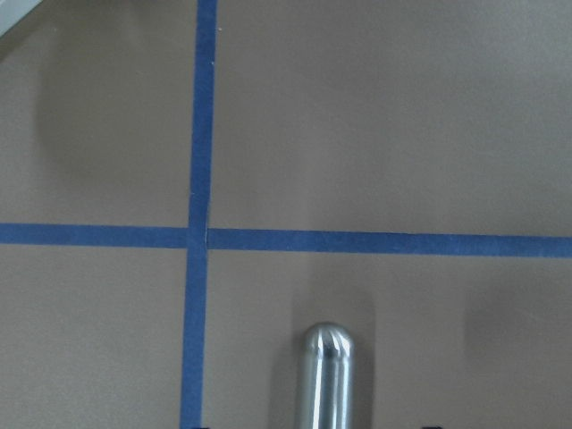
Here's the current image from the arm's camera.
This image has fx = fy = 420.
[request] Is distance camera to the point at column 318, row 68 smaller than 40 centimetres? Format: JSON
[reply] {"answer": true}
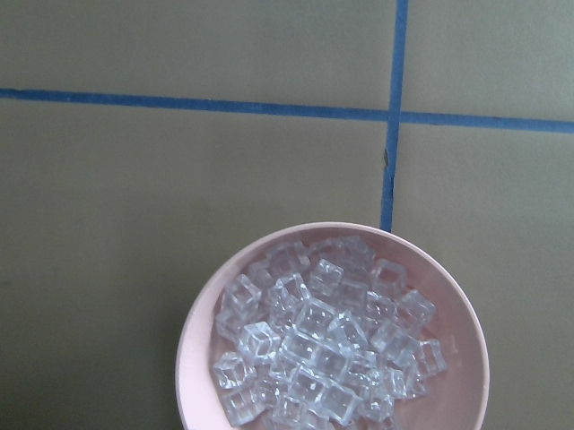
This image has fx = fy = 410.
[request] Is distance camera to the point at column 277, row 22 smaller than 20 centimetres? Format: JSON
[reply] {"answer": false}
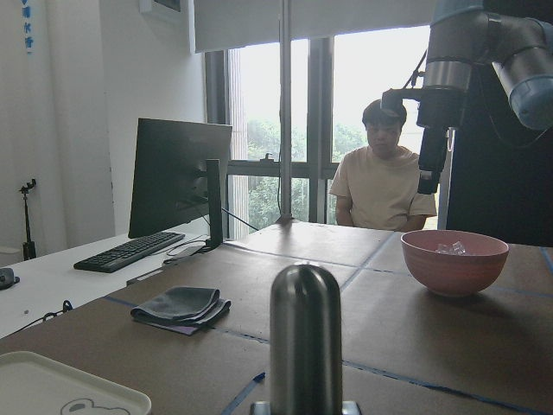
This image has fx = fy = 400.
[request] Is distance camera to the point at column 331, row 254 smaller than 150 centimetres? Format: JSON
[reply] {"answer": true}
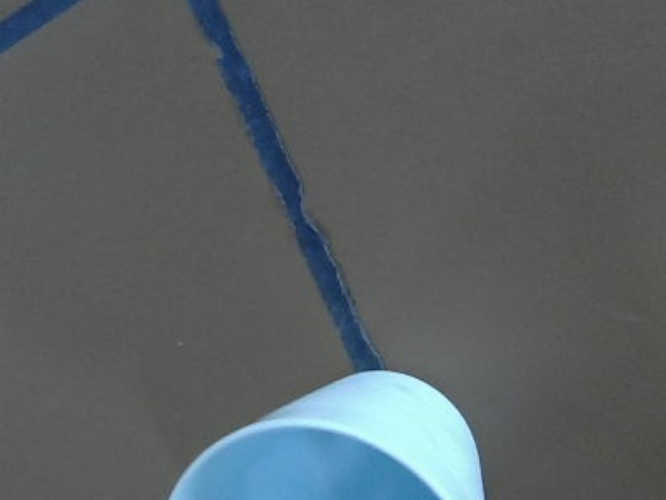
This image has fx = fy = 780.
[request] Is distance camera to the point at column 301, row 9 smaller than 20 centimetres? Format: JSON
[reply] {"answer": false}
